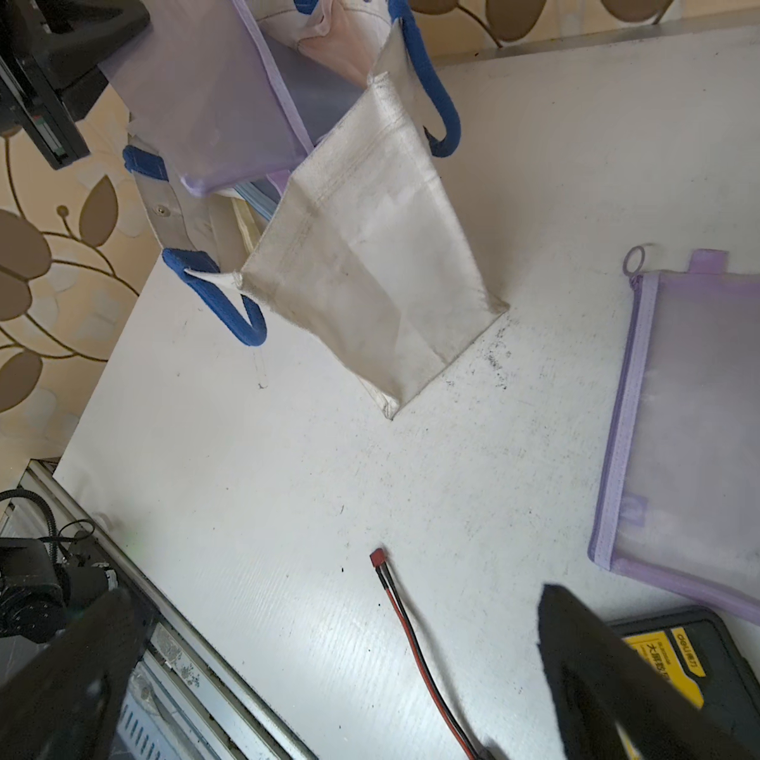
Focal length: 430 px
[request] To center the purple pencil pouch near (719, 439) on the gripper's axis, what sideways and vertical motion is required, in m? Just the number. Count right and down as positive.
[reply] (+0.276, +0.086)
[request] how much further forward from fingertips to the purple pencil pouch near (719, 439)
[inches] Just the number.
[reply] 7.5
